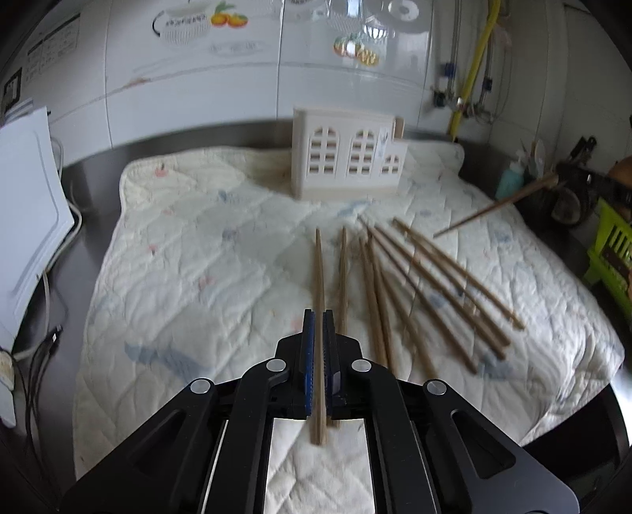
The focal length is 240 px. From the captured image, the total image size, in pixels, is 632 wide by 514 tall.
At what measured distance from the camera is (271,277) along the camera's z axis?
0.796 feet

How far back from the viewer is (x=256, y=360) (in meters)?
0.172

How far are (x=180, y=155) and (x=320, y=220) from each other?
10.61 inches

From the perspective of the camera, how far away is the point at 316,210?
1.161ft

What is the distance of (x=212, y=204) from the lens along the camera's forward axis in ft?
1.147

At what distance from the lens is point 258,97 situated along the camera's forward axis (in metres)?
0.360

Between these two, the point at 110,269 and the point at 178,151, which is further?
the point at 178,151

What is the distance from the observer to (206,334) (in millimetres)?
183

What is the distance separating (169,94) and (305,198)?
0.315m

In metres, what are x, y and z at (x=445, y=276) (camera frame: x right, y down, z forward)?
(0.152, 0.025, 0.263)

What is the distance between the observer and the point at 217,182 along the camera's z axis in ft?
1.274

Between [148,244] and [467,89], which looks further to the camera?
[467,89]

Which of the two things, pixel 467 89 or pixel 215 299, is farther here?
pixel 467 89

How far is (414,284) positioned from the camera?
24.2 centimetres

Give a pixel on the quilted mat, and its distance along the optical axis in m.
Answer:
[190, 253], 0.260 m

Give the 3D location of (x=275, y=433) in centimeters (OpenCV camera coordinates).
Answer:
(-2.8, 11.9, 12.9)

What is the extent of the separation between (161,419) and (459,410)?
0.264 ft

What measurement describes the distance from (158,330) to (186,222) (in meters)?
0.179
